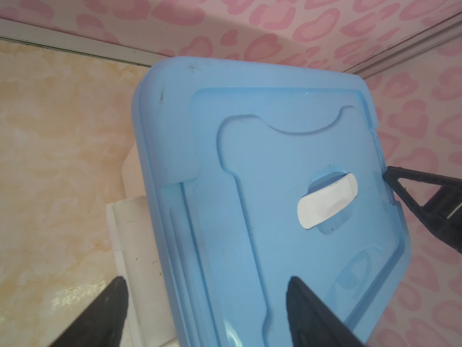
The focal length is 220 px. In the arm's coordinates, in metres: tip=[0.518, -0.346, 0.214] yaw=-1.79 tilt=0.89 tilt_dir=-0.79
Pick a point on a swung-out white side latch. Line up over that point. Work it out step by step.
Swung-out white side latch: pixel (135, 227)
Where the gripper would land: (177, 280)
Gap right in the picture ≈ -0.014 m
Gap up in the picture ≈ 0.025 m
Picture right, in the arm's axes = (cos(yaw), sin(yaw)) = (cos(-1.79), sin(-1.79)) = (-0.217, -0.976)
Picture up, in the arm's axes = (-sin(yaw), cos(yaw)) = (0.976, -0.217)
Move = gap right × picture right + gap up × picture up = -0.014 × (-0.217, -0.976) + 0.025 × (0.976, -0.217) = (0.027, 0.008) m
New position = tip + move = (0.518, -0.346) + (0.027, 0.008) = (0.545, -0.338) m
Distance to move = √(0.027² + 0.008²) = 0.028 m
Already lined up (within 0.02 m)? 0.028 ≥ 0.02, so no
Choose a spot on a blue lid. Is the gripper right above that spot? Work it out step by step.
Blue lid: pixel (265, 159)
Where the gripper would land: (177, 280)
Gap right in the picture ≈ 0.070 m
Gap up in the picture ≈ 0.070 m
Picture right, in the arm's axes = (cos(yaw), sin(yaw)) = (cos(-1.79), sin(-1.79)) = (-0.217, -0.976)
Picture up, in the arm's axes = (-sin(yaw), cos(yaw)) = (0.976, -0.217)
Move = gap right × picture right + gap up × picture up = 0.070 × (-0.217, -0.976) + 0.070 × (0.976, -0.217) = (0.053, -0.084) m
New position = tip + move = (0.518, -0.346) + (0.053, -0.084) = (0.571, -0.430) m
Distance to move = √(0.053² + (-0.084)²) = 0.099 m
Lined up (within 0.02 m)? 0.099 ≥ 0.02, so no
